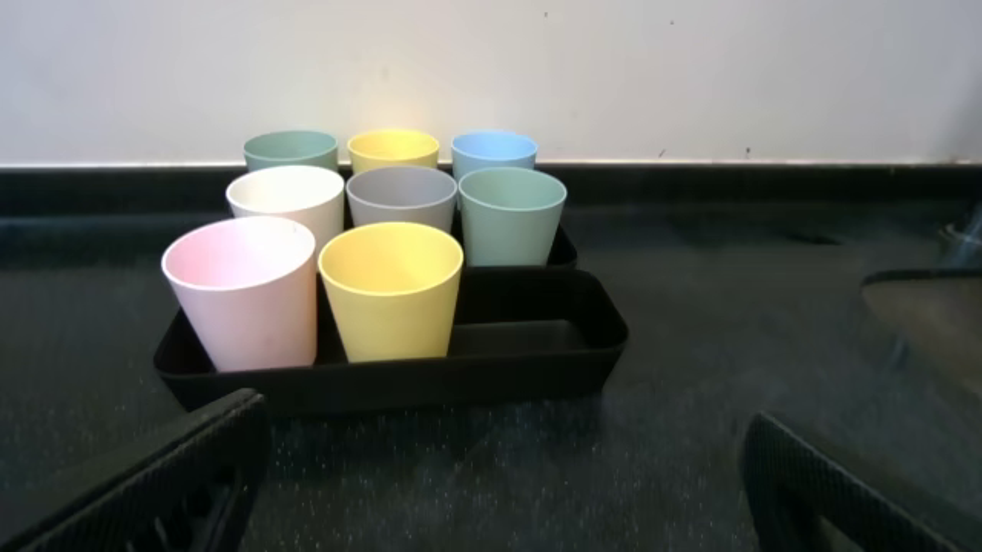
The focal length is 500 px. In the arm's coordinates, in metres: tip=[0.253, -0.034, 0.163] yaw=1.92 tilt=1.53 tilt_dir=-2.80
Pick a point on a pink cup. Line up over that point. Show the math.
Pink cup: pixel (243, 289)
Where the gripper would land: below the image
Gap right in the image ≈ -0.118 m
Gap up in the image ≈ 0.128 m
Image right, in the arm's axes = (cos(yaw), sin(yaw)) = (cos(1.92), sin(1.92)) = (-0.342, 0.940)
Image up, in the arm's axes = (-sin(yaw), cos(yaw)) = (-0.940, -0.342)
Move = gap right · image right + gap up · image up = -0.118 · (-0.342, 0.940) + 0.128 · (-0.940, -0.342) = (-0.080, -0.155) m
Target = tip + move = (0.253, -0.034) + (-0.080, -0.155) = (0.173, -0.189) m
Distance to move = √((-0.080)² + (-0.155)²) = 0.174 m
Lined up before the move (within 0.02 m)? 0.174 ≥ 0.02, so no
